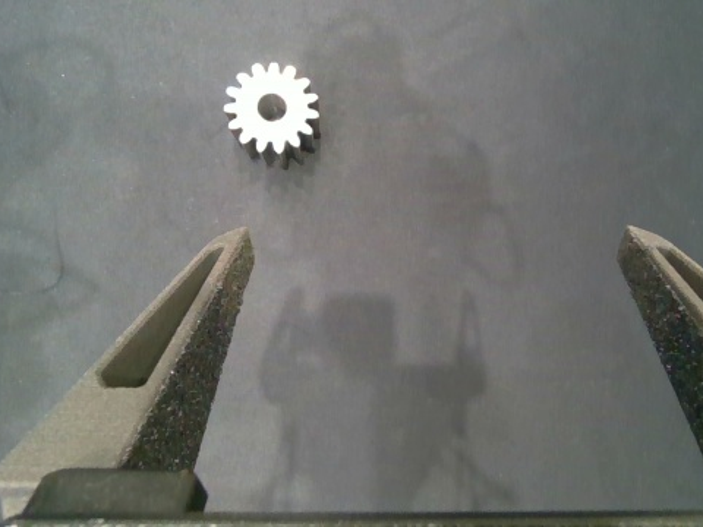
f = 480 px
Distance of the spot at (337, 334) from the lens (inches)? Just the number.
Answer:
11.2
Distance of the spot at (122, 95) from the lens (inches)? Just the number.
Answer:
11.3
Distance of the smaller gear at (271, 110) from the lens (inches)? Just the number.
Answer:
10.9
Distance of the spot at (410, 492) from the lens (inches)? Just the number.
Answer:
11.0
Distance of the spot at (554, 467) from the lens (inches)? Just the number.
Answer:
11.1
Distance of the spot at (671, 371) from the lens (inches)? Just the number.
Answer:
3.8
